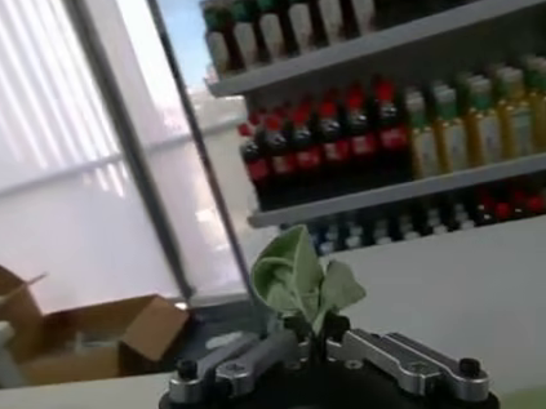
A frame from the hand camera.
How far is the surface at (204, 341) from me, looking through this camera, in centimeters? 194.8 cm
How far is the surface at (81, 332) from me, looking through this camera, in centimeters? 221.9 cm
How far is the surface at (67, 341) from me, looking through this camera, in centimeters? 219.0 cm
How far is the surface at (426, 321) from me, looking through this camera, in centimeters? 43.4 cm
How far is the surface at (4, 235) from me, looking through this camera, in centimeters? 231.4 cm
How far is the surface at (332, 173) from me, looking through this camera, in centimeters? 110.0 cm
